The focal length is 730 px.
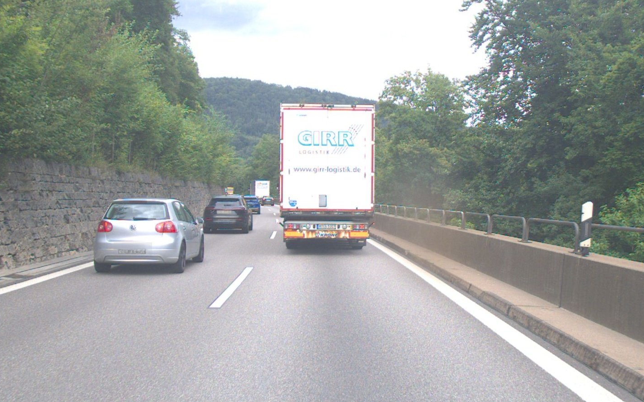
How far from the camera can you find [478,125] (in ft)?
121

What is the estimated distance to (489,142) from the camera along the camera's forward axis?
1345 inches

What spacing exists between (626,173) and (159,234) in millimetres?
20296

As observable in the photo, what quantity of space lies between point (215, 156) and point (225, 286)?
43.8 m

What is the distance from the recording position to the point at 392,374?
251 inches

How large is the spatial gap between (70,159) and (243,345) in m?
14.1

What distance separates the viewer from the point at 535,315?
880 cm

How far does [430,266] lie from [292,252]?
5.60 metres

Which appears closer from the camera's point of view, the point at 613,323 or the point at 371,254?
the point at 613,323

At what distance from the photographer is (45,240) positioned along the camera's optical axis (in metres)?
16.8

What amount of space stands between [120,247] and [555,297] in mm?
7619

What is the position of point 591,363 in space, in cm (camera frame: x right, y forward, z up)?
(254, 683, -146)

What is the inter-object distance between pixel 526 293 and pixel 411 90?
160ft

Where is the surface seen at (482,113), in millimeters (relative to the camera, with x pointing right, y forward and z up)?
(8746, 39736, 4532)

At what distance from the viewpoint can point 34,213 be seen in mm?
16631

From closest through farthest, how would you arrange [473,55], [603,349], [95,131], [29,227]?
[603,349] < [29,227] < [95,131] < [473,55]

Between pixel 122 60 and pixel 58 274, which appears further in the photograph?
pixel 122 60

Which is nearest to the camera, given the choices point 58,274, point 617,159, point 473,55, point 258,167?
point 58,274

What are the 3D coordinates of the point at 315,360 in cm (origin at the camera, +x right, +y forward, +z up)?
(-6, 691, -144)

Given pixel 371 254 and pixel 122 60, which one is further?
pixel 122 60

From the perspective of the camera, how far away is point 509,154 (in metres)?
34.1

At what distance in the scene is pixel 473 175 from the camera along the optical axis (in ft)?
127

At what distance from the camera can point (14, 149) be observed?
15215mm
